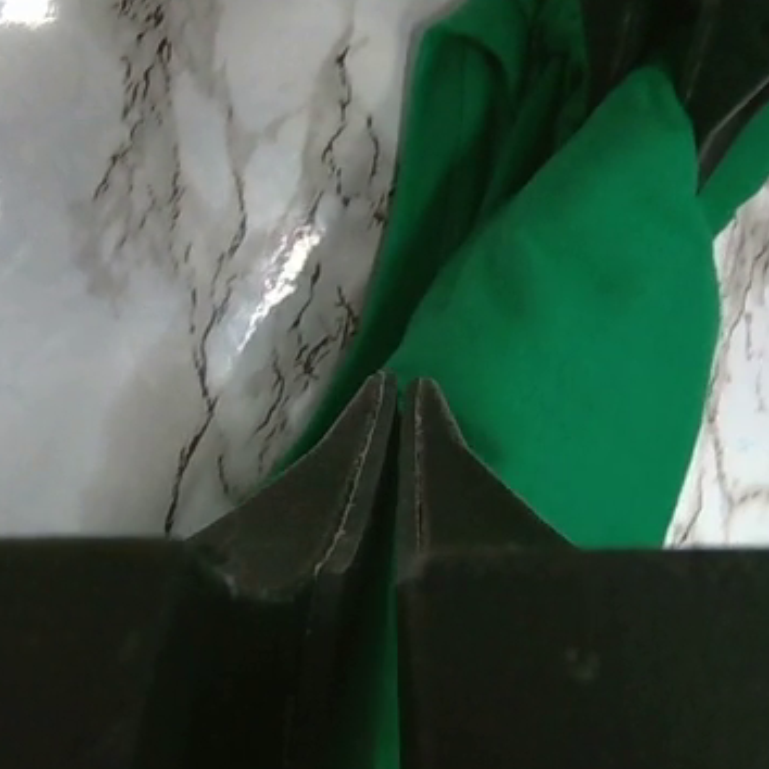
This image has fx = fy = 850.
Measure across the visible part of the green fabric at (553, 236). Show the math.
Actual size ≈ 7.8 cm
Opposite edges: (398, 179), (718, 297)
Size in pixels = √((718 - 398)² + (297 - 179)²) = 341 px
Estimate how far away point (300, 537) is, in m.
0.080
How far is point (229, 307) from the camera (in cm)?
18.3
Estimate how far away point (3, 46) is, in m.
0.160
